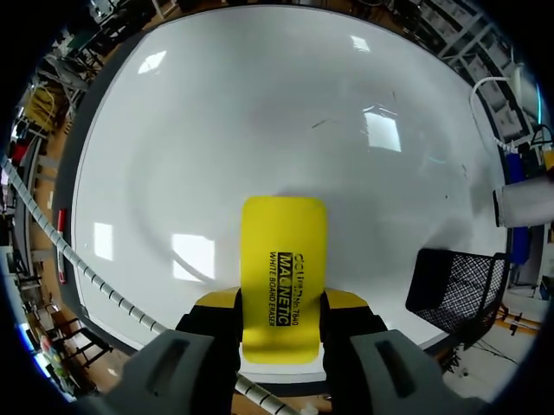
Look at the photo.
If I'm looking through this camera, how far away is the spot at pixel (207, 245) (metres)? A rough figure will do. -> 0.14 m.
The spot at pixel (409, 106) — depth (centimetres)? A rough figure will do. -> Around 17 cm.
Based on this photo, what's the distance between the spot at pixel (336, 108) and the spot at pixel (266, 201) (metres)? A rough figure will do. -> The distance is about 0.13 m.
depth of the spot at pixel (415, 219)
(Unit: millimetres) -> The camera is 154 mm from the spot at pixel (415, 219).
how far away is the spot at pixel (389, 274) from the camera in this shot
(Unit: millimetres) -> Roughly 149 mm.
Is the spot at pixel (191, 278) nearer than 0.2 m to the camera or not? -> Yes.
